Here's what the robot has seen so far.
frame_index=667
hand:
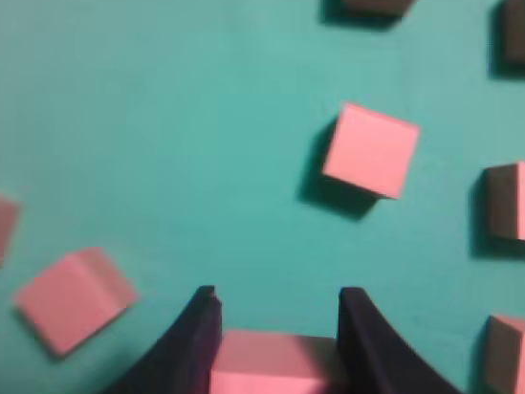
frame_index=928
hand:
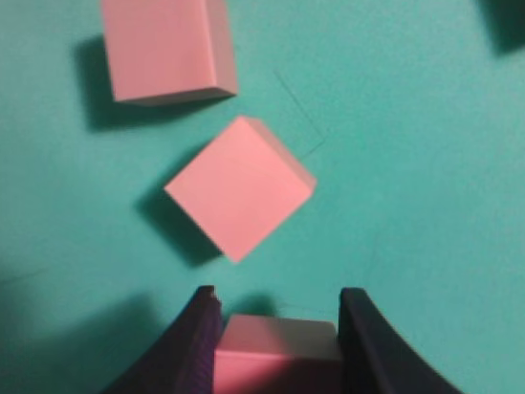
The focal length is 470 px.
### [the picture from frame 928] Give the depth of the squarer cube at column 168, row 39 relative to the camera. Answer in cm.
About 12.7 centimeters.

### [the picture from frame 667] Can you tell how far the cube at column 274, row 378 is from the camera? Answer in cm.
About 10.1 centimeters.

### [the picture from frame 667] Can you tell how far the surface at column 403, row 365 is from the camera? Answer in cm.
About 8.2 centimeters.

